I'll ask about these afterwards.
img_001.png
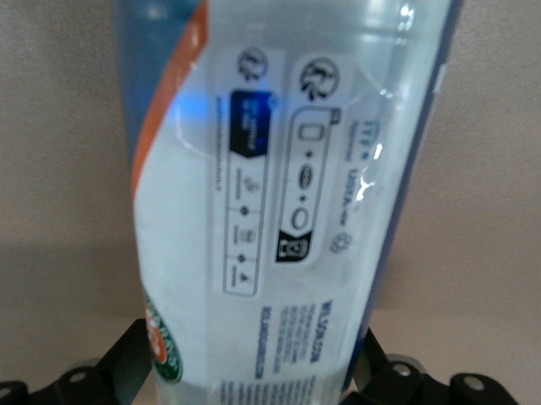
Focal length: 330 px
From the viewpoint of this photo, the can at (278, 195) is 7 centimeters away.
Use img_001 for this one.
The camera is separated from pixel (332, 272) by 8 centimeters.
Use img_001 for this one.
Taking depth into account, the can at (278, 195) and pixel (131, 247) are 10 centimeters apart.
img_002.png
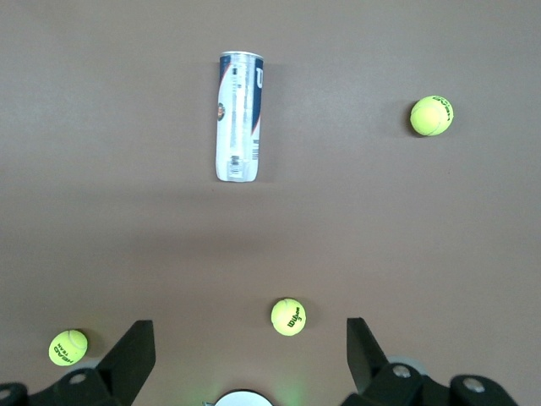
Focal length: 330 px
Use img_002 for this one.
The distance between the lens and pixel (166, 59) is 58 centimeters.
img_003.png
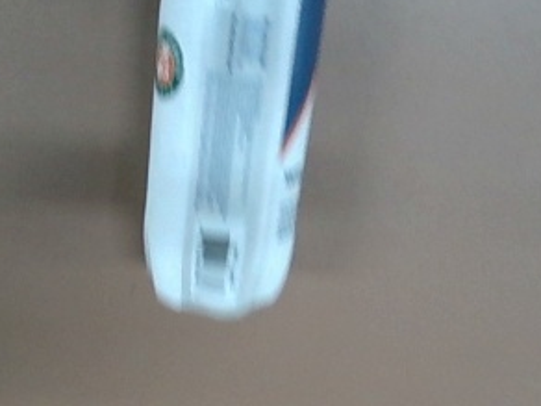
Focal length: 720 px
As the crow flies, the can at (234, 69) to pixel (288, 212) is 8 centimeters.
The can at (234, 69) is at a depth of 30 centimeters.
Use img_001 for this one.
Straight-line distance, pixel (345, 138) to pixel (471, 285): 11 centimeters.
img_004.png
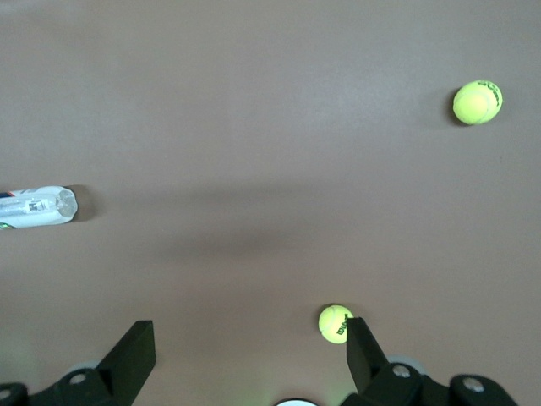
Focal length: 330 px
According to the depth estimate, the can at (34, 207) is 58 centimeters from the camera.
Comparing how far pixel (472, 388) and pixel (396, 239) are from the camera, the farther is pixel (396, 239).
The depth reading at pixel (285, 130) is 59 centimeters.
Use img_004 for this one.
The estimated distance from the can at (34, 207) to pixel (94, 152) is 14 centimeters.
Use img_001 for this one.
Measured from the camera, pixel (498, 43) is 10 centimeters away.
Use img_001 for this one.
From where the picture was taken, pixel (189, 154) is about 7 centimeters away.
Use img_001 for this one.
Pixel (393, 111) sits 7 centimeters from the camera.
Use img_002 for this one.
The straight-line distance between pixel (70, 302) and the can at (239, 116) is 54 centimeters.
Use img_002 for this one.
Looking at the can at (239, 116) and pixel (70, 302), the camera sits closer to the can at (239, 116).
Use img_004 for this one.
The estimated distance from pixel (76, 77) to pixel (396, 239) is 67 centimeters.
